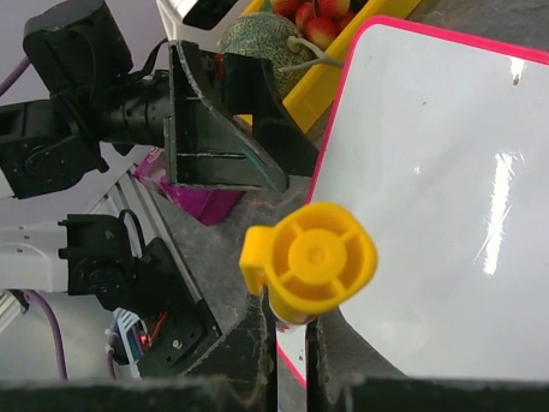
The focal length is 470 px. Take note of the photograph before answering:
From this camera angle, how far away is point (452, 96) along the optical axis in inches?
10.26

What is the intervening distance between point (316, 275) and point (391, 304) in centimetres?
25.6

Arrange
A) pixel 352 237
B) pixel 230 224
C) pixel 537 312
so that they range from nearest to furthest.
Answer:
pixel 352 237, pixel 537 312, pixel 230 224

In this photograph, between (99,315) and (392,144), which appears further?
(99,315)

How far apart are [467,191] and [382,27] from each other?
0.423 feet

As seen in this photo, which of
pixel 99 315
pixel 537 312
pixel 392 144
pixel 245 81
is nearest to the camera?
pixel 537 312

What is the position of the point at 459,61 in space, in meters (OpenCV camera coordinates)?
(0.103, -0.080, 0.258)

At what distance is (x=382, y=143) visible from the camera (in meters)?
0.304

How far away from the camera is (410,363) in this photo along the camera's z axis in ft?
0.968

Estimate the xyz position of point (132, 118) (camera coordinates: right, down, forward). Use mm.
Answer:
(-116, -72, 397)

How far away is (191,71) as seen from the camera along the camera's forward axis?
325mm

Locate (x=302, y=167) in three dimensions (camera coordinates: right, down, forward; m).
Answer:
(0.025, -0.033, 0.415)

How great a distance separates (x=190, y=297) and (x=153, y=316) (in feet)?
0.164

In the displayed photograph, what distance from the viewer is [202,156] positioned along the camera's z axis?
13.52 inches

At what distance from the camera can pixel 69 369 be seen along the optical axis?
26.05 inches

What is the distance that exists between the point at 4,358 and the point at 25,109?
56.0 cm

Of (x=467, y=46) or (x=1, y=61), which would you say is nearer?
(x=467, y=46)

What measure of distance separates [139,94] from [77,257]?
0.188 m

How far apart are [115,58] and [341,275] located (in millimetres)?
369

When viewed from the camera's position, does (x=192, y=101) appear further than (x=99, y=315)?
No

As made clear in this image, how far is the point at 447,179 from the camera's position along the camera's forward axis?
265 mm

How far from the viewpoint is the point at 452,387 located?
32 millimetres

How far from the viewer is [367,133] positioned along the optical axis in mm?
317
